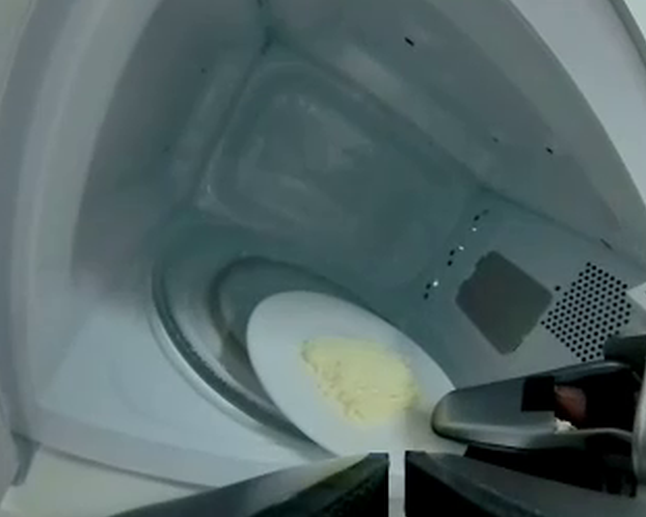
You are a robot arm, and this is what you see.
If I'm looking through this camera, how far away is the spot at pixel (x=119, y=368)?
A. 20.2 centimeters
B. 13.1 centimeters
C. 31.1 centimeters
B. 13.1 centimeters
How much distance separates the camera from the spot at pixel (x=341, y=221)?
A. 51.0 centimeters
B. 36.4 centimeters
B. 36.4 centimeters
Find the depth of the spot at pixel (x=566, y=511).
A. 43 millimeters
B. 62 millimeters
A. 43 millimeters
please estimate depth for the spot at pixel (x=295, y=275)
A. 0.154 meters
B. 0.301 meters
B. 0.301 meters
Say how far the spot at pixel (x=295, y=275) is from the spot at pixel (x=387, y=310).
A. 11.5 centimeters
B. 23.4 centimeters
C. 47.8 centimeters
A. 11.5 centimeters
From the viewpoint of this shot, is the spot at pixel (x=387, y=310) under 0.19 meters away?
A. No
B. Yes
A. No
